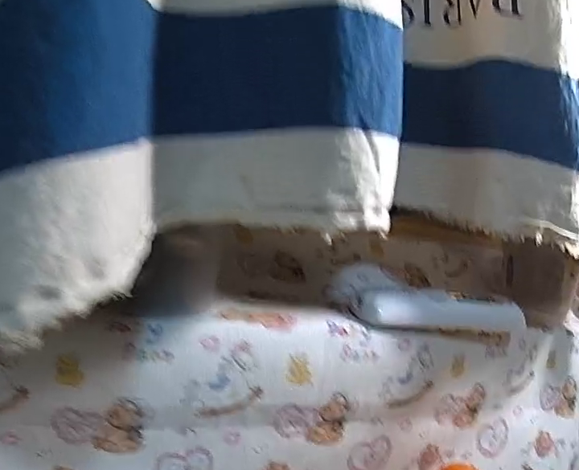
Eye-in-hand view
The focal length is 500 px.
Would you say pixel column 327, row 273 is behind pixel column 26, row 175, depth-wise, from the camera's view?
A. No B. Yes
Answer: B. Yes
0.9 meters: is pixel column 540, row 365 farther than that from the camera?
A. Yes B. No
Answer: B. No
how far pixel column 26, row 175 from pixel column 33, row 226
Answer: 0.015 meters
Camera-wise, pixel column 33, row 226 or pixel column 294, row 337, which is closer?
A. pixel column 33, row 226 B. pixel column 294, row 337
Answer: A. pixel column 33, row 226
Tell me the distance from the viewpoint to pixel column 482, row 120.
A. 2.814 meters B. 0.315 meters C. 1.356 meters D. 0.653 meters
Answer: B. 0.315 meters
